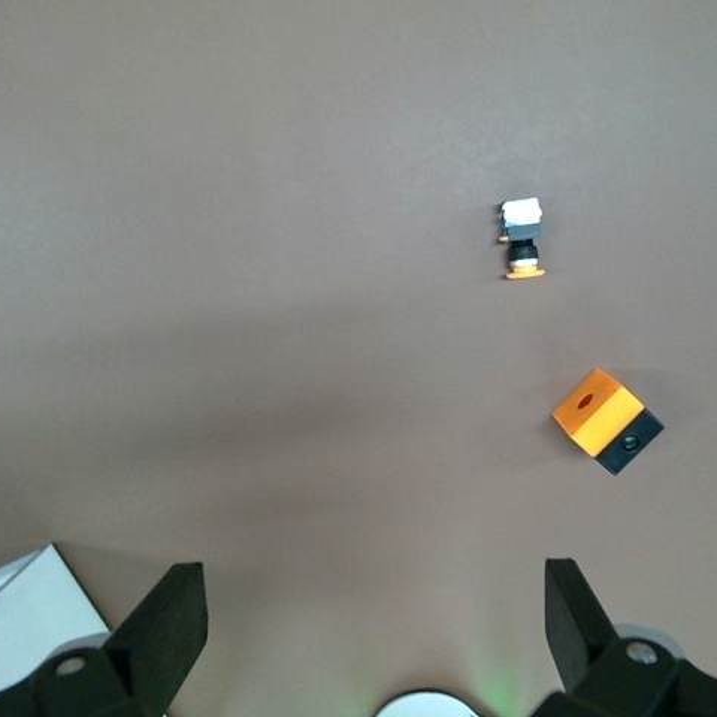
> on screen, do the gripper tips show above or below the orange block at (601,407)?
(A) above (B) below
(B) below
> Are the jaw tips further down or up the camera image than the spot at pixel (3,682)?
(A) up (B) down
(A) up
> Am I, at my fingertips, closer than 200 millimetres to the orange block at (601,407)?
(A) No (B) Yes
(A) No
